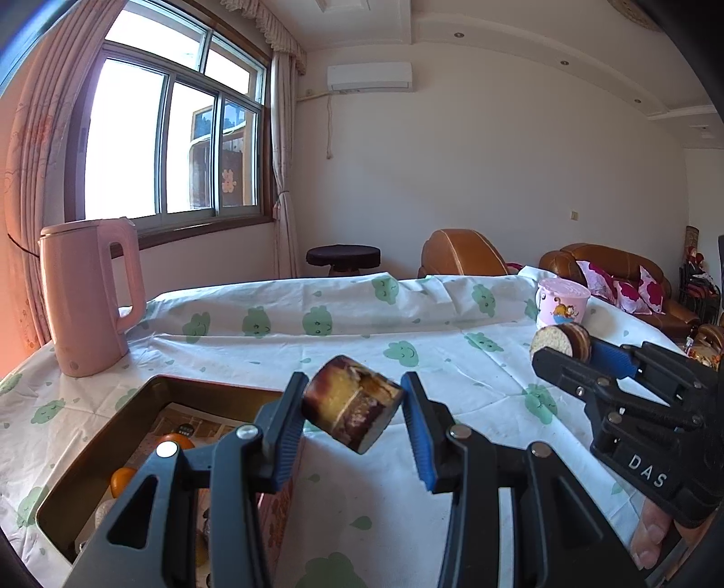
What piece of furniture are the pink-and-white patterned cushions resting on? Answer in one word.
Sofa

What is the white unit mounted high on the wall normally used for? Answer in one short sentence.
It is used to cool or heat the air in a room.

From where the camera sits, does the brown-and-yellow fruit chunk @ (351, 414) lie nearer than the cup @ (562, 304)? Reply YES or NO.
YES

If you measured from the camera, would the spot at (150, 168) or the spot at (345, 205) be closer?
the spot at (150, 168)

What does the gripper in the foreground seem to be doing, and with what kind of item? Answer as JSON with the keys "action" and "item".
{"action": "holding", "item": "brown-and-yellow chunk"}

